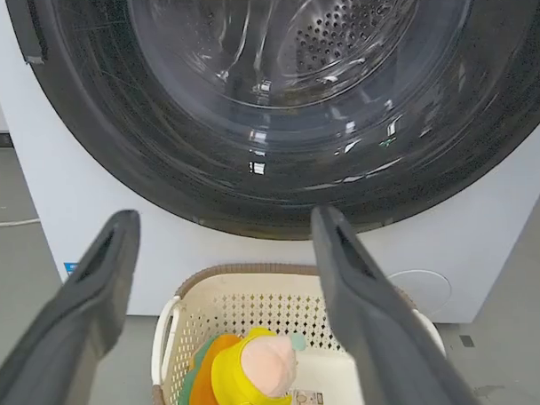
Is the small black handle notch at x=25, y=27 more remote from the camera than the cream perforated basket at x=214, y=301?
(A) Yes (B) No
(B) No
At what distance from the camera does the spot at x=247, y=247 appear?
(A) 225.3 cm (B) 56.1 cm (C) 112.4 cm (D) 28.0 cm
(B) 56.1 cm
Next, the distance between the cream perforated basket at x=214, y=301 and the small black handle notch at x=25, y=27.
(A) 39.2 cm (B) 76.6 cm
(A) 39.2 cm
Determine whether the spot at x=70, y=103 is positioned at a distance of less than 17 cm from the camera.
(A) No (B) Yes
(A) No
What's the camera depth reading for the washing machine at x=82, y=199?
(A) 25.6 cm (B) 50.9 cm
(B) 50.9 cm
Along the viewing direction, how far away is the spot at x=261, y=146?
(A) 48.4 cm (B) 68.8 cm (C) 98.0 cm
(A) 48.4 cm
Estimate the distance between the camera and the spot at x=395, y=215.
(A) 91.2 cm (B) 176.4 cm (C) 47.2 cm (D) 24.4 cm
(C) 47.2 cm
